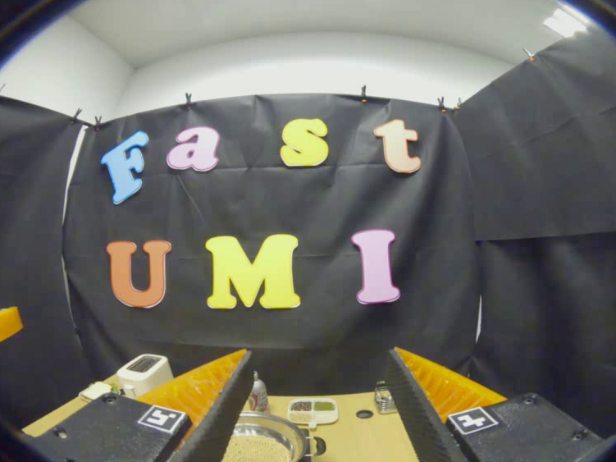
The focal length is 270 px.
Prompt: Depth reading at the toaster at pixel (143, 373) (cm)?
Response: 60.0 cm

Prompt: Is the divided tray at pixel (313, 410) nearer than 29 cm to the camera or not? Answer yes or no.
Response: no

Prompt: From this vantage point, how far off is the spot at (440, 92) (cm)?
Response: 117.7 cm

